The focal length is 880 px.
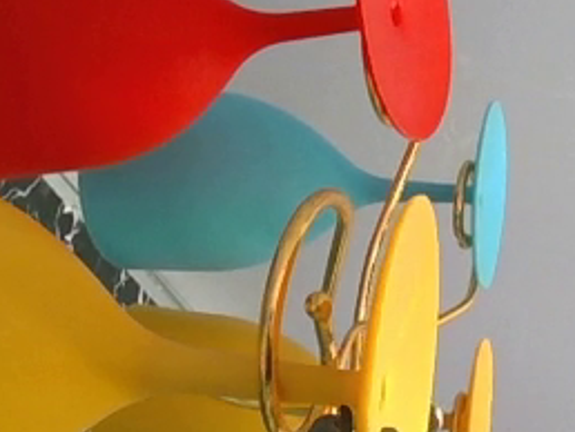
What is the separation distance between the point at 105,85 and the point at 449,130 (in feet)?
0.982

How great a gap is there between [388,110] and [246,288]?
0.556m

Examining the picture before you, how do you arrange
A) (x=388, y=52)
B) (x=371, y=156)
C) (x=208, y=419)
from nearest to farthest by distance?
(x=388, y=52)
(x=208, y=419)
(x=371, y=156)

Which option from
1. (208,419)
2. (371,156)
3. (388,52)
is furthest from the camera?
(371,156)

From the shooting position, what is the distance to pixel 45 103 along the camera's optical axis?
29.0 cm

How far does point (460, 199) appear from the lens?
1.079ft

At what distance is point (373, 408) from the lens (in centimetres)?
13.8

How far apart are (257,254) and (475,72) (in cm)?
19.5

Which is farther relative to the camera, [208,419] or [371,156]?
[371,156]

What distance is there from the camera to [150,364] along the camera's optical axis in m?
0.150

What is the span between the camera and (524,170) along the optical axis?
55.9 cm

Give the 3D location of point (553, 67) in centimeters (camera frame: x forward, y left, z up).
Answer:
(47.5, -14.6, 8.0)

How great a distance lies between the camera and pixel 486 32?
46.7cm

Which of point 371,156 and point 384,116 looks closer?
point 384,116

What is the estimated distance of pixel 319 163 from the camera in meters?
0.366

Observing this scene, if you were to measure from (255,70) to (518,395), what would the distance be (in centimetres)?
48.2

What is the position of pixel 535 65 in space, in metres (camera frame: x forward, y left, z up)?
(0.479, -0.137, 0.082)

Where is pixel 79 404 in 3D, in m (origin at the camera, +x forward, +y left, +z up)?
(0.149, 0.035, -0.032)

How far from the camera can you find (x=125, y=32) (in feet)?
0.924

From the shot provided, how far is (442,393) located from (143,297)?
1.122ft

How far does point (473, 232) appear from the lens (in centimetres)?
33.2

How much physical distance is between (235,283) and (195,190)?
435mm
